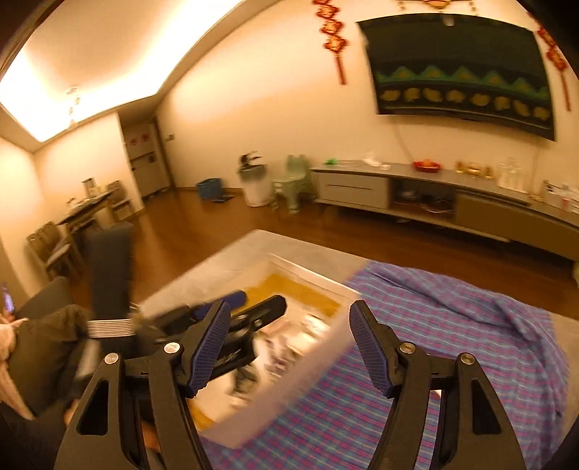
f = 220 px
Question: is the spot at <433, 173> further away than 0.9 metres from cam
A: No
B: Yes
Answer: B

Question: distance the spot at <312, 175> and the spot at <433, 173>
A: 1.22 metres
B: 5.23 metres
C: 1.98 metres
D: 3.22 metres
Answer: A

Question: Distance, the spot at <283, 101> to the spot at <174, 176>?
A: 3.86 metres
B: 7.99 metres
C: 5.55 metres
Answer: A

Question: Depth of the spot at <174, 176> minus depth of the spot at <470, 278>?
A: 5.79 metres
B: 1.56 metres
C: 2.42 metres
D: 3.74 metres
Answer: D

Question: Can you tell how far the spot at <186, 278> is from the camera?
A: 0.36 metres
B: 1.25 metres
C: 2.34 metres
D: 0.67 metres
Answer: D

Question: Distance, the spot at <190, 130> to the spot at <186, 278>?
A: 2.34 metres
B: 1.48 metres
C: 0.94 metres
D: 3.70 metres
Answer: D

